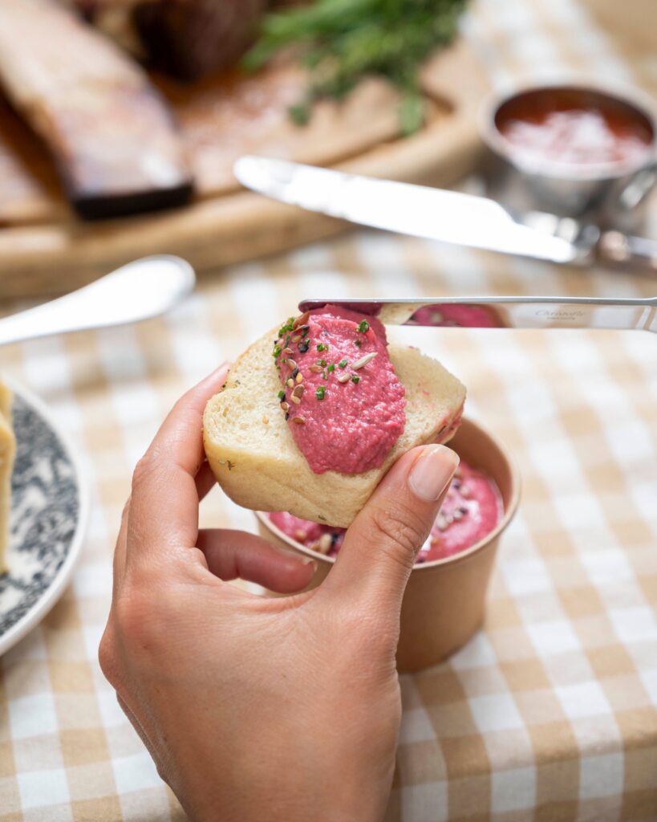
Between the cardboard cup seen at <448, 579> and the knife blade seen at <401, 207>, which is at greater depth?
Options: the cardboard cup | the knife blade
the knife blade
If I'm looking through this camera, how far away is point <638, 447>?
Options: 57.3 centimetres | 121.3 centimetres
57.3 centimetres
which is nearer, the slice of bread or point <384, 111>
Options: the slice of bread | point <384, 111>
the slice of bread
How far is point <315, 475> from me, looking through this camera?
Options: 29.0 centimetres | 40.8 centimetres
40.8 centimetres
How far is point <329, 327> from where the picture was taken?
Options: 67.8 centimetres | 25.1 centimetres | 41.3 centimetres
41.3 centimetres
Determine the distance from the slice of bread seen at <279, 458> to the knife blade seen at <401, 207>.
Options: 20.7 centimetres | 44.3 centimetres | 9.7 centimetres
20.7 centimetres
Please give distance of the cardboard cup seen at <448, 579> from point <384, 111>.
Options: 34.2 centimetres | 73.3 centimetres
34.2 centimetres
